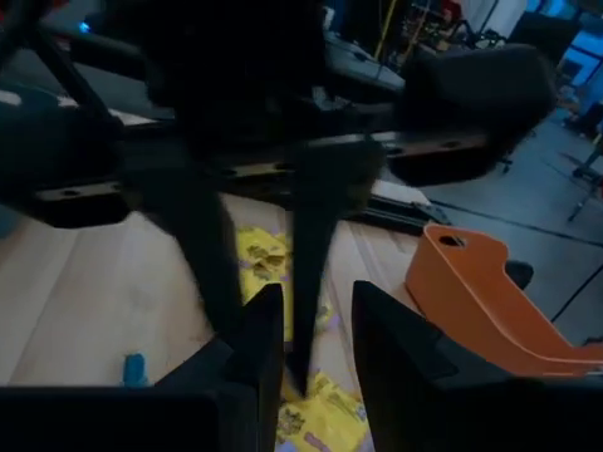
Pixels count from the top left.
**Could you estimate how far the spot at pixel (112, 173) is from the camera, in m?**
It's about 0.142 m away.

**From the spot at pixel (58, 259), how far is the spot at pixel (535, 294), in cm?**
Roughly 278.1 cm.

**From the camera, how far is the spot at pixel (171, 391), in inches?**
1.4 in from the camera.

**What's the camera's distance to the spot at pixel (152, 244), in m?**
About 0.427 m.

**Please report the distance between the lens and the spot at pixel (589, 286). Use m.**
I'd estimate 2.925 m.

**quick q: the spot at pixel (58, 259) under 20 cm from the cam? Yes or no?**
no

